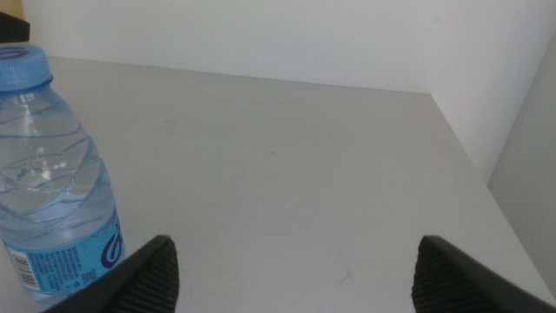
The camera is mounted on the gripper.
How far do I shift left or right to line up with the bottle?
It comes to 12.4 cm left.
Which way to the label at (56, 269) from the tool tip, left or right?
From what I can see, left.
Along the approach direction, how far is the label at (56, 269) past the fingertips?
Close to 8.7 cm.
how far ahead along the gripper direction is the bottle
Around 8.5 cm forward.
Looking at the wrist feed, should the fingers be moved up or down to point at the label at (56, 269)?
Down, in its own frame.
